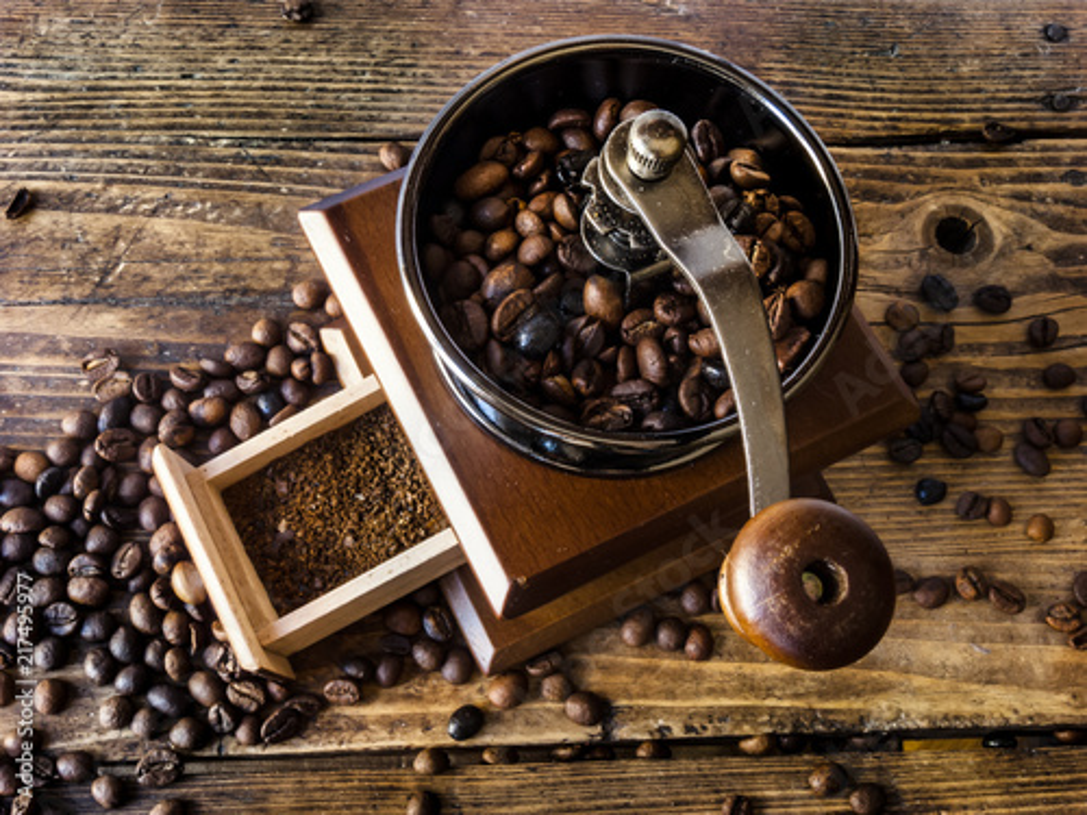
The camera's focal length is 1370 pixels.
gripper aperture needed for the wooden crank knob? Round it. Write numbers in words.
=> Four centimetres.
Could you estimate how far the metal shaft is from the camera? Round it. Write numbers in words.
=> Thirty-one centimetres.
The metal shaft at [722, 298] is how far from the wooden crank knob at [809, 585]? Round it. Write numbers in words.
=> Seven centimetres.
